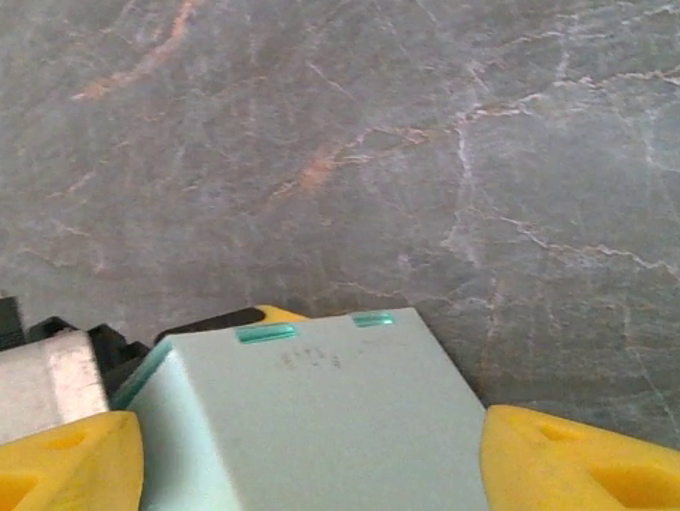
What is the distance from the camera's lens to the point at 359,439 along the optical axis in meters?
0.127

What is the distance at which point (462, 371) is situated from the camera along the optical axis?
7.47 inches

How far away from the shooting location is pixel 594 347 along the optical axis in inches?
6.56

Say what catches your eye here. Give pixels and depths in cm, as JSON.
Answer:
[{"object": "box", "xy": [329, 459], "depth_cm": 11.8}]

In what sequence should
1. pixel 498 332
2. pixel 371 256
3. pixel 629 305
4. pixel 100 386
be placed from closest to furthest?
1. pixel 100 386
2. pixel 629 305
3. pixel 498 332
4. pixel 371 256

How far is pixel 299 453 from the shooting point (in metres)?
0.114

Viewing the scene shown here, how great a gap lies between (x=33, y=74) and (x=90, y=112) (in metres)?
0.076

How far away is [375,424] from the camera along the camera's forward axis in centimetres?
13.3

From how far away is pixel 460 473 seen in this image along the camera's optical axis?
0.447ft

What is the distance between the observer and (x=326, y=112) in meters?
0.214

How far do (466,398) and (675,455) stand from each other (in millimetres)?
93

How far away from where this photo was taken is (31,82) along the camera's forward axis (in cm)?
34.1

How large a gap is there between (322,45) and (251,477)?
166 millimetres

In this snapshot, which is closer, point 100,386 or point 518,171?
point 100,386

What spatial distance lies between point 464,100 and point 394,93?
0.027 metres

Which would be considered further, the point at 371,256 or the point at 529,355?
the point at 371,256

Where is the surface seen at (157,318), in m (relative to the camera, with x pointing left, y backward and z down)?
(0.093, -0.278, 0.032)

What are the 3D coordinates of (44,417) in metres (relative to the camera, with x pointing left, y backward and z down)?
(0.058, -0.106, 0.032)
